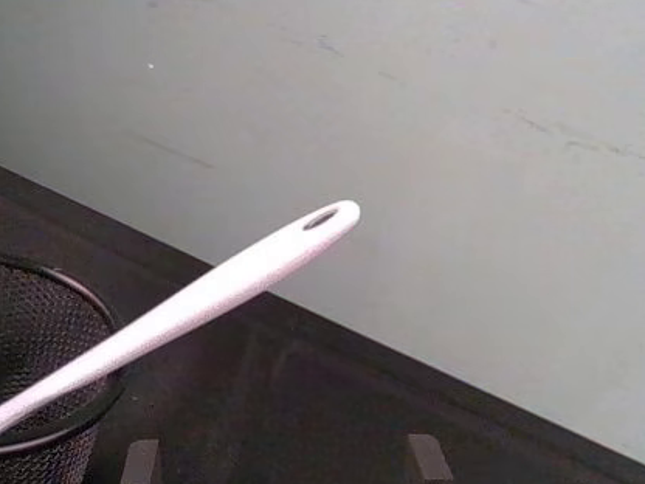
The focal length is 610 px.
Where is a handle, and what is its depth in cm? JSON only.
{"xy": [247, 273], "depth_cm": 16.5}
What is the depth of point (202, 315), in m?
0.168
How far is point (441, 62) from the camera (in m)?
0.639
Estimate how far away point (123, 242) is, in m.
0.438
